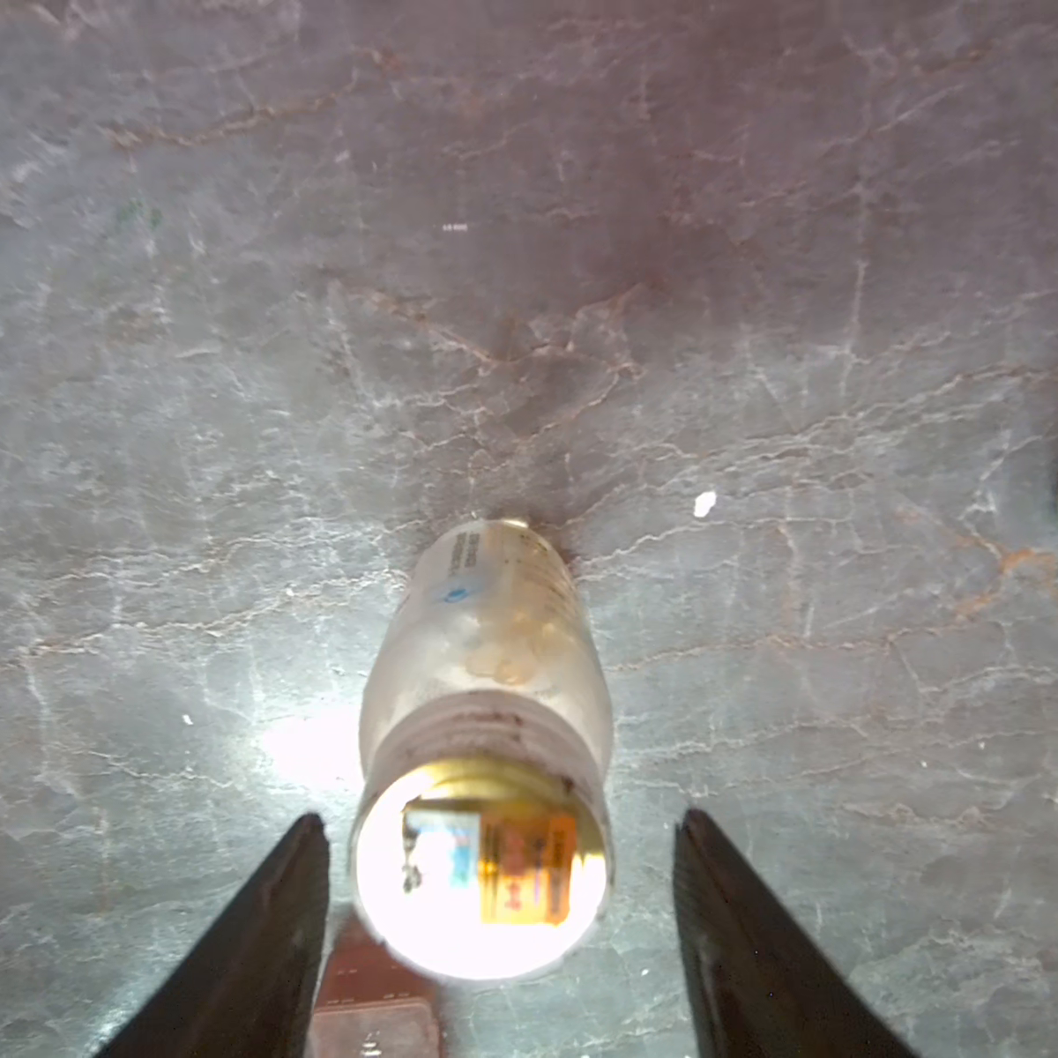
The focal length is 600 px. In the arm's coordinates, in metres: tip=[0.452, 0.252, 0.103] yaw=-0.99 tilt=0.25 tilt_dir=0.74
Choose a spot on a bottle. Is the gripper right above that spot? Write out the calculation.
Bottle: pixel (483, 733)
Spot straight below the gripper: (488, 854)
Error right in the picture ≈ 0.000 m
Error up in the picture ≈ 0.023 m
Picture right, in the arm's axes = (cos(yaw), sin(yaw)) = (cos(-0.99), sin(-0.99)) = (0.549, -0.836)
Picture up, in the arm's axes = (-sin(yaw), cos(yaw)) = (0.836, 0.549)
Move = error right * picture right + error up * picture up = 0.000 * (0.549, -0.836) + 0.023 * (0.836, 0.549) = (0.019, 0.013) m
Target = tip + move = (0.452, 0.252) + (0.019, 0.013) = (0.471, 0.265) m
Distance to move = sqrt(0.019^2 + 0.013^2) = 0.023 m
Lined up (within 0.02 m)? 0.023 >= 0.02, so no
